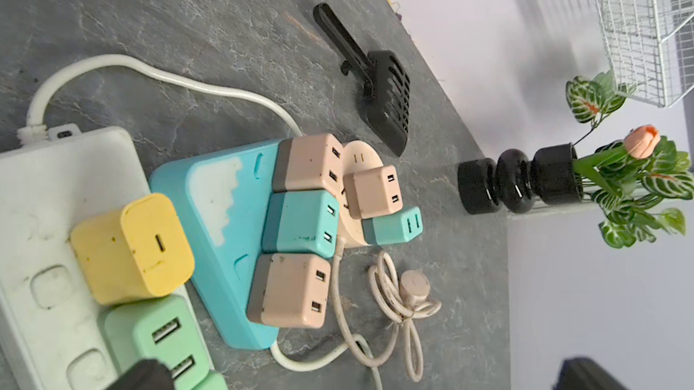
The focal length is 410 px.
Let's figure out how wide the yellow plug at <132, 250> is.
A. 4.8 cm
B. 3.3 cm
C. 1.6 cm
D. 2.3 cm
A
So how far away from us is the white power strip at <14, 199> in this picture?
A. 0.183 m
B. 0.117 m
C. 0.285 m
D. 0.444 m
A
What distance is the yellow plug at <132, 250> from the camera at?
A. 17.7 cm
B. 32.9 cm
A
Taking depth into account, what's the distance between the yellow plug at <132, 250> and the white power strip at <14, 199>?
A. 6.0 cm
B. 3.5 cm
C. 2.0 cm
A
